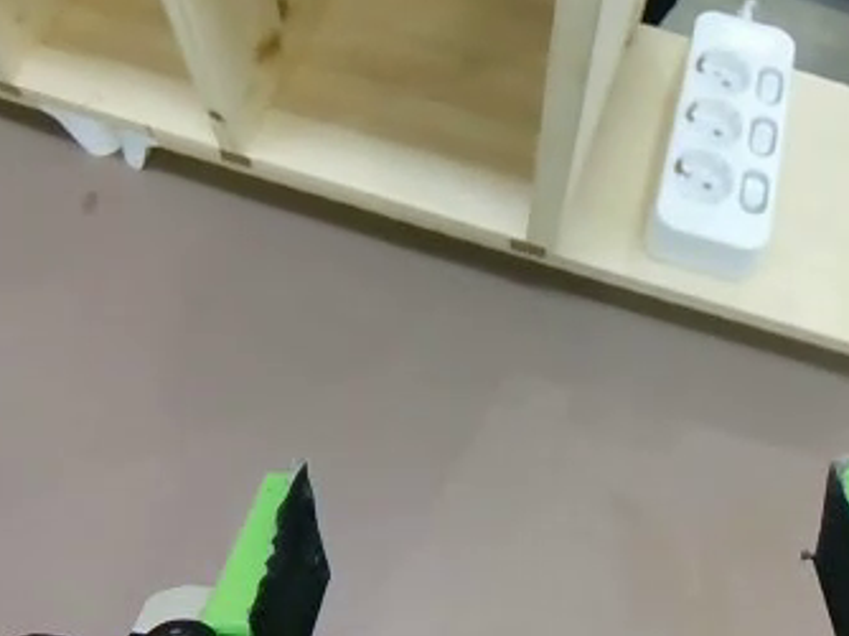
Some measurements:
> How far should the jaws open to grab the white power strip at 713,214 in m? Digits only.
0.067
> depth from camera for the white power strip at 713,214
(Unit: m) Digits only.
0.522
